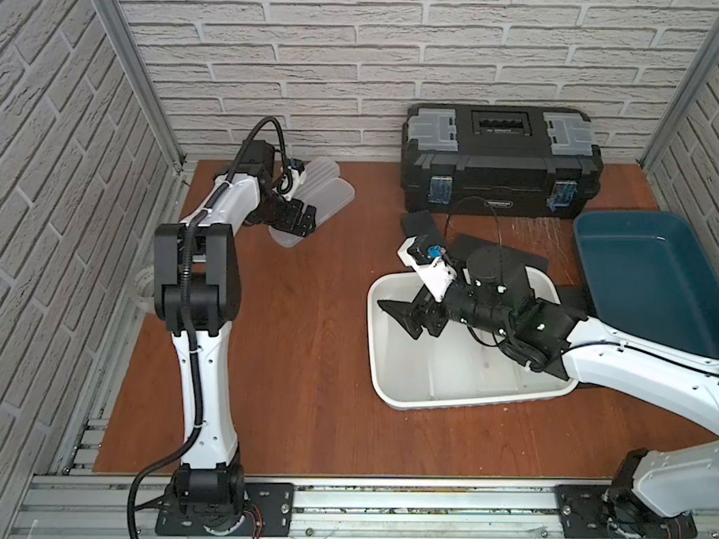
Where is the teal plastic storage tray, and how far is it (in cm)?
(657, 282), 105.0 cm
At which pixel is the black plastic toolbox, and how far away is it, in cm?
(469, 159), 99.6 cm
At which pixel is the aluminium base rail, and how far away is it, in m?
(336, 531), 0.744 m
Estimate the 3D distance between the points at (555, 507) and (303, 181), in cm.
72.6
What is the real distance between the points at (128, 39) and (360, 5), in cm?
47.2
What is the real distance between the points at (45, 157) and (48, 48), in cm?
17.5
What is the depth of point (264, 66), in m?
1.08
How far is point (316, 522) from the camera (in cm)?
75.1
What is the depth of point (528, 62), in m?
1.07
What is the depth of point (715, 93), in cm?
103.2
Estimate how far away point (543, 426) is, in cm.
84.4
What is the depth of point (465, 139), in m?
1.03
